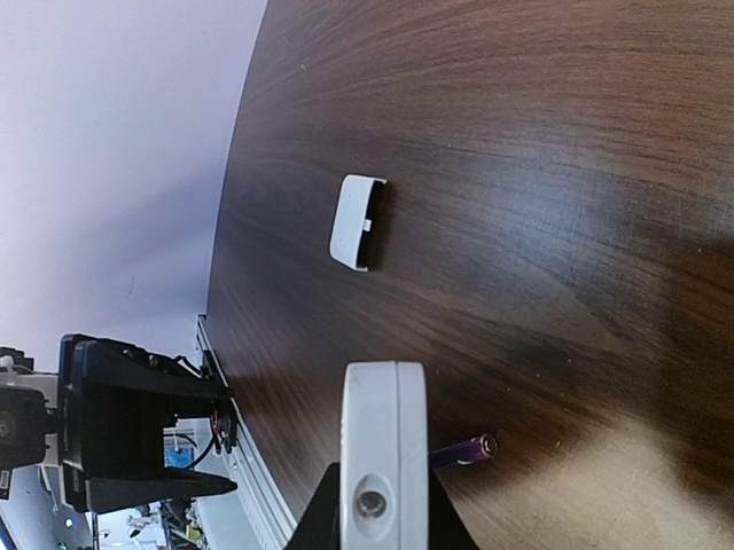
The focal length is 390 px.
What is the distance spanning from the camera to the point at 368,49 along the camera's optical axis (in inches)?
9.82

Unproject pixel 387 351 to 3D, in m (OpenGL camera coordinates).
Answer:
(0.008, -0.043, -0.212)

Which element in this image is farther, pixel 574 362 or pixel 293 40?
pixel 293 40

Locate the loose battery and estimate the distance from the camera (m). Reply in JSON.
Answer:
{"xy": [468, 449], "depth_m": 0.148}

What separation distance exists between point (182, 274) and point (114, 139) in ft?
0.889

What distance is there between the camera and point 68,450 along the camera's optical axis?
0.474ft

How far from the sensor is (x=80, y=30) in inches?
17.00

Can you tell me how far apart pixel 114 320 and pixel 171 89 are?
422 mm

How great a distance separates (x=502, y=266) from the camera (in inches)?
5.99

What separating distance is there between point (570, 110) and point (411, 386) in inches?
4.80

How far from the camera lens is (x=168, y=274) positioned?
24.83 inches

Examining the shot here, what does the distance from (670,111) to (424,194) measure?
123 mm

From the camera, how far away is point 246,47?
0.578 metres

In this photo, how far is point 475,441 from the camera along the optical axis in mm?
146

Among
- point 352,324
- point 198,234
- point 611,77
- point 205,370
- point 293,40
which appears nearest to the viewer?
point 611,77

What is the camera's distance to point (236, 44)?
571 mm

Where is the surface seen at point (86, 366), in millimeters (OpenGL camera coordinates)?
(-146, -48, -157)

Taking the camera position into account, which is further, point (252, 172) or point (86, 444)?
point (252, 172)
